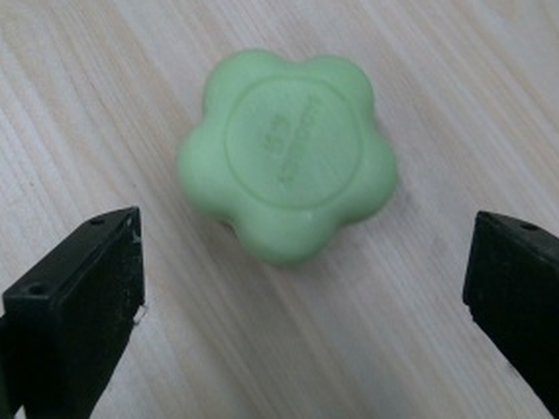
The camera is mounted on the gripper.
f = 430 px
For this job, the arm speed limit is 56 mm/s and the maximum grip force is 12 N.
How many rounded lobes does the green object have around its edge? It has five rounded lobes.
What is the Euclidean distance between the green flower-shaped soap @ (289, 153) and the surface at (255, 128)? Roughly 0.5 inches
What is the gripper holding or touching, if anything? The gripper doesn't appear to be holding or touching anything.
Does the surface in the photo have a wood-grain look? Yes, it does.
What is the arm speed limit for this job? The arm speed limit is 56 mm/s.
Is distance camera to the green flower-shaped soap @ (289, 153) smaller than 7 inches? Yes
